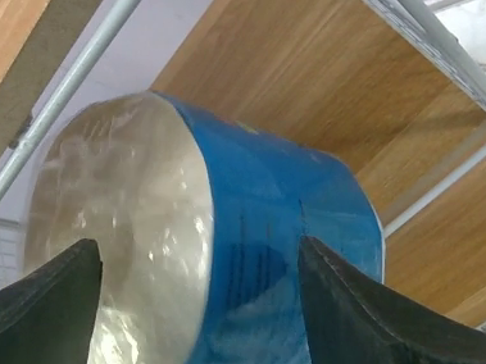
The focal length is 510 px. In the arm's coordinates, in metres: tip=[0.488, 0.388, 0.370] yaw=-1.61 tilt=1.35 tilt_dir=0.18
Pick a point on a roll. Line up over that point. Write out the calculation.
Roll: pixel (227, 271)
Where the gripper would land: (196, 251)
Gap right in the picture ≈ 0.012 m
Gap up in the picture ≈ -0.009 m
Picture right, in the arm's axes = (cos(yaw), sin(yaw)) = (cos(-1.61), sin(-1.61)) = (-0.039, -0.999)
Picture up, in the arm's axes = (-sin(yaw), cos(yaw)) = (0.999, -0.039)
Move = gap right × picture right + gap up × picture up = 0.012 × (-0.039, -0.999) + (-0.009) × (0.999, -0.039) = (-0.009, -0.012) m
New position = tip + move = (0.488, 0.388) + (-0.009, -0.012) = (0.479, 0.376) m
Length of the move = √((-0.009)² + (-0.012)²) = 0.015 m
Lined up already (within 0.02 m)? 0.015 < 0.02, so yes
